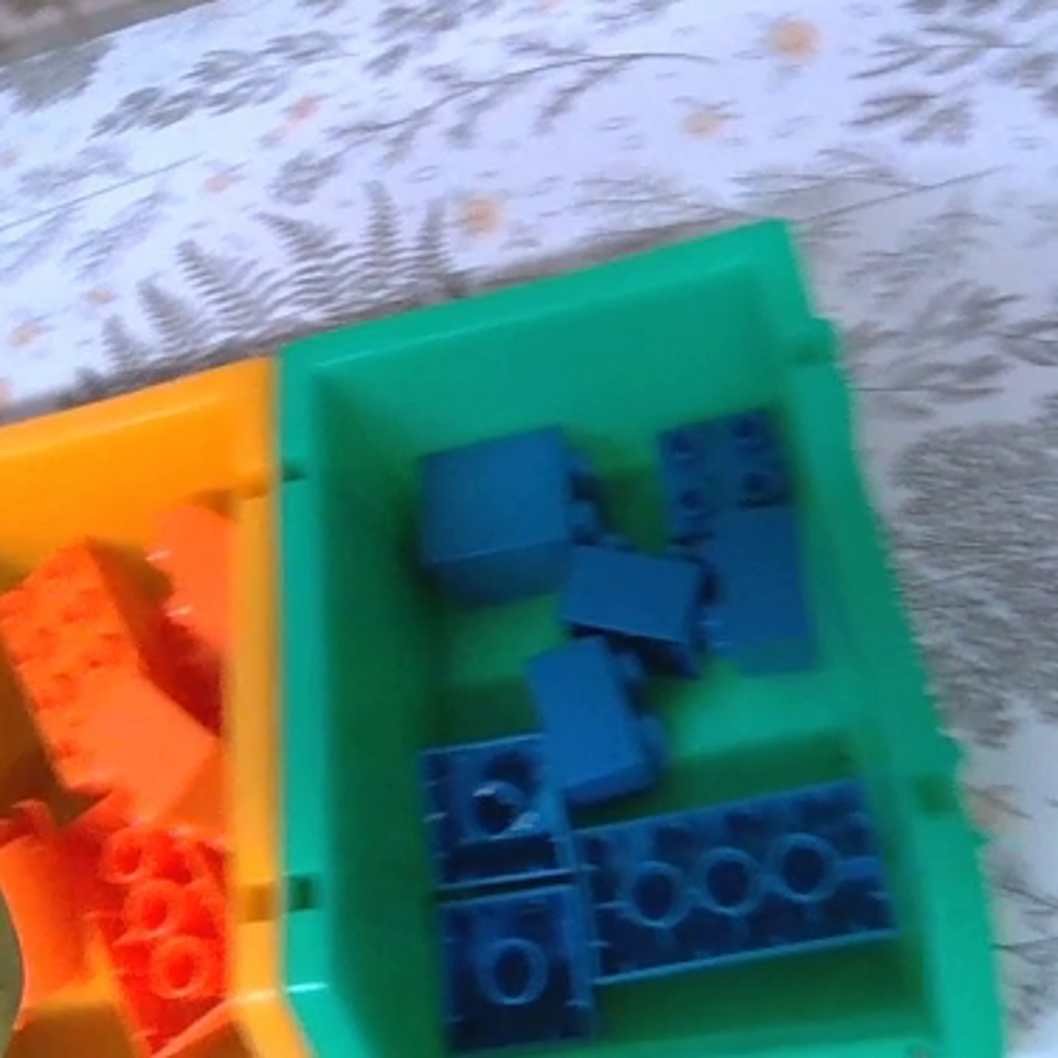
**Question:** Seen from the camera, is the motion left or right when the hand shifts sideways from where the blue studded plastic bricks at 626,755 is to where the red-orange bricks at 108,713 is?
(A) left
(B) right
**Answer:** (A) left

**Question:** If a reach ended at the blue studded plastic bricks at 626,755 instead of the red-orange bricks at 108,713, which way must the arm go to fix it, right or left?
(A) right
(B) left
**Answer:** (B) left

**Question:** On which side should I place a label so it stays clear of the small green open-topped plastic bin at 890,671, right or left?
(A) right
(B) left
**Answer:** (B) left

**Question:** Would the small green open-topped plastic bin at 890,671 be cut away before the middle if you cropped the photo bit by bit from its left side?
(A) yes
(B) no
**Answer:** (B) no

